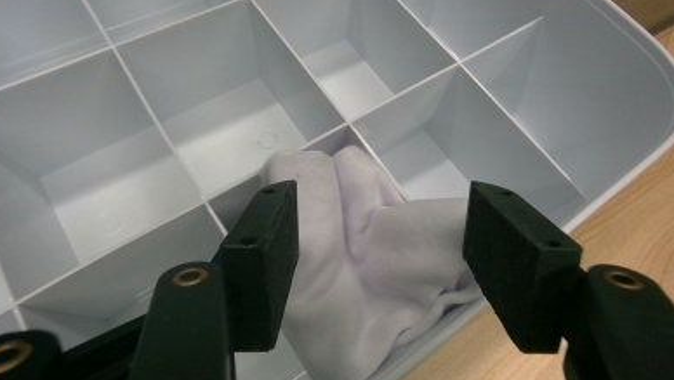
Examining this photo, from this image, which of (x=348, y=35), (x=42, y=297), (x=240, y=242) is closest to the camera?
(x=240, y=242)

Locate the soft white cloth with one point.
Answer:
[374, 268]

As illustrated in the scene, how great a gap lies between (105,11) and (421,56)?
220 mm

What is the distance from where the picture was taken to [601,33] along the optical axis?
0.693ft

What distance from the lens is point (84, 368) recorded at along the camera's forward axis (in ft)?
0.210

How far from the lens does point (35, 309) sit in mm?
150

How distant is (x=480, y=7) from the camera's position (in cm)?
26.6

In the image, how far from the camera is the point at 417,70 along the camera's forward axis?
252 mm

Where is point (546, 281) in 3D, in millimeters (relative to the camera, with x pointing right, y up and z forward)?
(38, -17, 67)

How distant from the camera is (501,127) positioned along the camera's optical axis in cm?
21.5

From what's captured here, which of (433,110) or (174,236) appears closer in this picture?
(174,236)

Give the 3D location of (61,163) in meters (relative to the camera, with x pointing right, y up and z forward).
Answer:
(-0.169, 0.016, 0.235)

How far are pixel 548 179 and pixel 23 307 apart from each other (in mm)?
245

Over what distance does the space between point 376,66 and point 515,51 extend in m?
0.097

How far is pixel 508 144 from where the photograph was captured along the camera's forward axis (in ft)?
0.711

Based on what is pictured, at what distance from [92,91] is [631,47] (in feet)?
0.983

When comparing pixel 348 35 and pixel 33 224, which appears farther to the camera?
pixel 348 35

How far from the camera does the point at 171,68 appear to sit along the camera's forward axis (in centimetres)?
22.9
